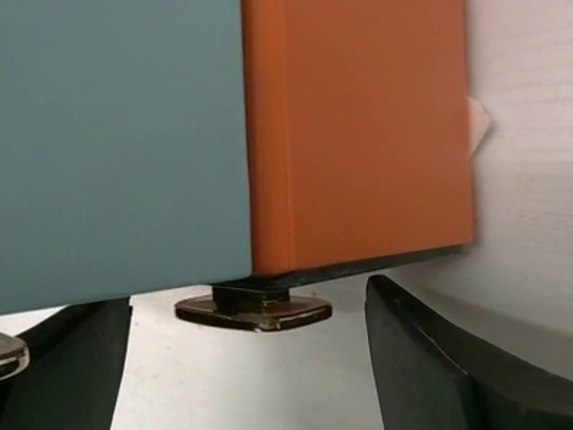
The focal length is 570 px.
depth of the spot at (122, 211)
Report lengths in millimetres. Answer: 68
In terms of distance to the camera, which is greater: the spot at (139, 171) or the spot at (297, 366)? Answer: spot at (297, 366)
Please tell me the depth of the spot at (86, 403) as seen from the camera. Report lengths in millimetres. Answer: 111
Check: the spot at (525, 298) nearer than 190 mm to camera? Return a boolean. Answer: true
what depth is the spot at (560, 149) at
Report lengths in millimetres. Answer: 125
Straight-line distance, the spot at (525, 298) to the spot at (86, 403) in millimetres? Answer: 99
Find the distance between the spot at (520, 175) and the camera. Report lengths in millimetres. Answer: 132
